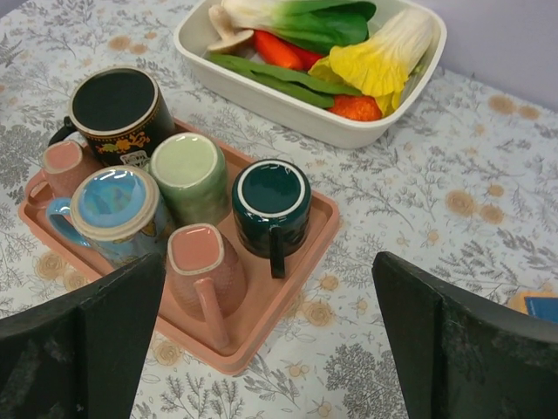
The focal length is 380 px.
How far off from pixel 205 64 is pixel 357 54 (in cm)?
20.3

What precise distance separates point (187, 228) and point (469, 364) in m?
0.296

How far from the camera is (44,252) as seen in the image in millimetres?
462

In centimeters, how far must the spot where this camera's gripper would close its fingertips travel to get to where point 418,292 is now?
6.1

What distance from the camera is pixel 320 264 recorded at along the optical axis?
0.458 meters

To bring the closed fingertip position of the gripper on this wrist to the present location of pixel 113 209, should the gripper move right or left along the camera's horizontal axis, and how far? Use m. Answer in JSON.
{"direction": "left", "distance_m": 0.148}

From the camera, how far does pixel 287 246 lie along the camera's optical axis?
41.8 centimetres

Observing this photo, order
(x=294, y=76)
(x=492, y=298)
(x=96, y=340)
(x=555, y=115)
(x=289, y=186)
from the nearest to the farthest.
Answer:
(x=96, y=340), (x=289, y=186), (x=492, y=298), (x=294, y=76), (x=555, y=115)

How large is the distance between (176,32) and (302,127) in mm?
231

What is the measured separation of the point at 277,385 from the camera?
1.287 ft

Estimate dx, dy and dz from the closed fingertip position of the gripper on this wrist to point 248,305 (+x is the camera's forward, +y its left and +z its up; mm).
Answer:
(268, 30, -87)

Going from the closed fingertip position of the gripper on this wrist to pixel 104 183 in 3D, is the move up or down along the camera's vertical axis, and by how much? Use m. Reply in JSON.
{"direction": "up", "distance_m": 0.045}

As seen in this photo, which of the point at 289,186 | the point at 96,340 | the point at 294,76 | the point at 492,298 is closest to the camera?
the point at 96,340

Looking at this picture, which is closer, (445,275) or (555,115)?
(445,275)

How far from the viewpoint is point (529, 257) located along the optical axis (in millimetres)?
463

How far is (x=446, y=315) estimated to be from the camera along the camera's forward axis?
0.089 m

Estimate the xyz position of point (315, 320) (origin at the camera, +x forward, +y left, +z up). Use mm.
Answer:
(425, -41, -125)

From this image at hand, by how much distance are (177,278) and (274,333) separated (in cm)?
13.9

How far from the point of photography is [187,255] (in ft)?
1.099

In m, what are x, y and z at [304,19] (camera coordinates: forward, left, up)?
(0.560, -0.038, 0.281)

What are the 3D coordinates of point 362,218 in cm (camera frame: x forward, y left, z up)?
(48.8, -10.7, -1.2)

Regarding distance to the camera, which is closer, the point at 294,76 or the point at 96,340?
the point at 96,340

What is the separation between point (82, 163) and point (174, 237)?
0.155 m

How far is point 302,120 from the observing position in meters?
0.512

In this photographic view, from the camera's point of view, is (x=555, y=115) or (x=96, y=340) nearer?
(x=96, y=340)

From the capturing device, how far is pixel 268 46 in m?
0.591
